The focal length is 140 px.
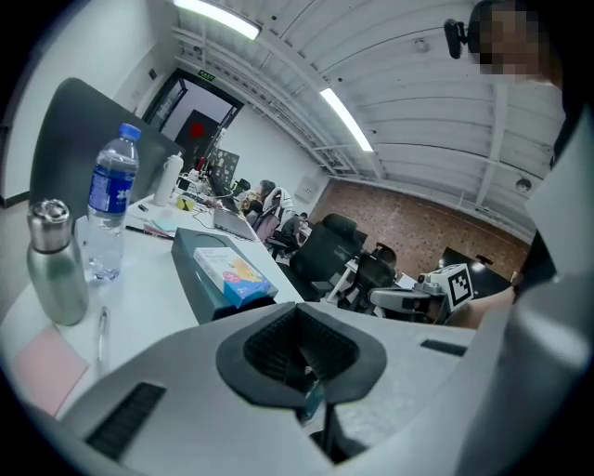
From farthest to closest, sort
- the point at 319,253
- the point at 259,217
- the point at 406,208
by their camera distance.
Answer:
the point at 406,208, the point at 259,217, the point at 319,253

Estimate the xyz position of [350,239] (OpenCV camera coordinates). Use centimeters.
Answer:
(46.0, 2.6, 112.6)

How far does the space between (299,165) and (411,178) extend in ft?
9.126

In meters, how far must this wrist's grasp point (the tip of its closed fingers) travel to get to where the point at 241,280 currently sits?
0.148

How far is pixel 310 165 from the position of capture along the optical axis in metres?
3.809

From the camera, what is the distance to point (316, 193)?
4.216 m

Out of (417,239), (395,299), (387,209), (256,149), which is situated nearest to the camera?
(395,299)

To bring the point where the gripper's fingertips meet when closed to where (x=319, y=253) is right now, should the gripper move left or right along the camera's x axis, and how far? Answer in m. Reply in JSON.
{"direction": "right", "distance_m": 0.209}

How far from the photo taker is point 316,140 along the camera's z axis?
303.3 cm

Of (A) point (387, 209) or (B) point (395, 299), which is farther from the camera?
(A) point (387, 209)

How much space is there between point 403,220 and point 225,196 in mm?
2961

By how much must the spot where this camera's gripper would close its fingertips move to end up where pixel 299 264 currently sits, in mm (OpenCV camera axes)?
(30, 212, 1192)

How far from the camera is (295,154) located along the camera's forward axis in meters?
3.485

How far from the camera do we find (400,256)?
218.6cm

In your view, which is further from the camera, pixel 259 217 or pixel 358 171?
pixel 358 171

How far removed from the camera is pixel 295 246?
305.3 centimetres

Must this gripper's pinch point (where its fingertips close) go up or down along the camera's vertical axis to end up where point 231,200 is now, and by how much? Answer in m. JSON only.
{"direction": "up", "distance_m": 0.355}

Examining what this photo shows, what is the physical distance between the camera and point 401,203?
2.451 metres

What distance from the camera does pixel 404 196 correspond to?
2438mm

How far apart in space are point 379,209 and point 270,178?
2.711 metres

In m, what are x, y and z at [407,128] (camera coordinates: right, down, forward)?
(1.649, -1.577, 1.418)

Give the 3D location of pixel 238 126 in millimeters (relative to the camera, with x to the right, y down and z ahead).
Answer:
(-1271, -2475, 2576)

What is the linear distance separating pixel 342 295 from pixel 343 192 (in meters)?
2.980

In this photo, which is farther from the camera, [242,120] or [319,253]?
[242,120]

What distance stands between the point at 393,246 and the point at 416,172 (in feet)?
5.013

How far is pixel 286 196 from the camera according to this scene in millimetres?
1578

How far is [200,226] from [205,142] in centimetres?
350.8
